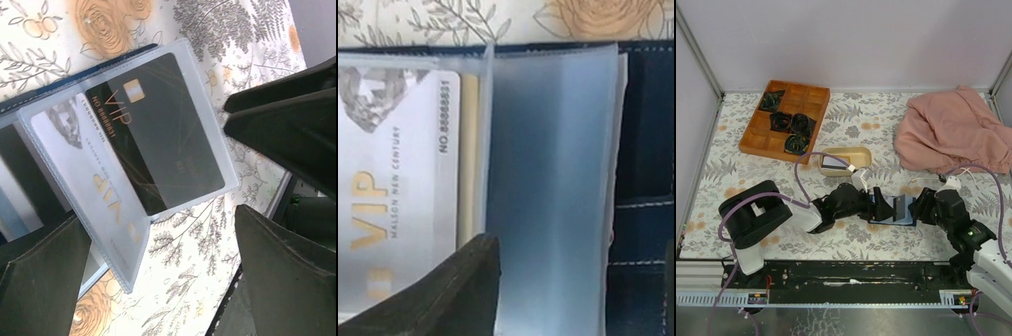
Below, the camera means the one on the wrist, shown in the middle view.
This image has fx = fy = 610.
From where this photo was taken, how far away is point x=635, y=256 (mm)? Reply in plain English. The camera sees point x=635, y=256 at a depth of 181 mm.
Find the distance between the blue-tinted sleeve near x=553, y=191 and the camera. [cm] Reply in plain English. In camera coordinates, the blue-tinted sleeve near x=553, y=191 has a depth of 18.8 cm.
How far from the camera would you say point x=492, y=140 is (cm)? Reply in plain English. The distance from the camera to point x=492, y=140 is 20.6 cm.
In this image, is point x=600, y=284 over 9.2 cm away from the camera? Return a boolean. true
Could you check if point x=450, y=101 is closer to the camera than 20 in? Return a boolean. true
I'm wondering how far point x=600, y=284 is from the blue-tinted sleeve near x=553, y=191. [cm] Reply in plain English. Between the blue-tinted sleeve near x=553, y=191 and point x=600, y=284, the distance is 3.2 cm.
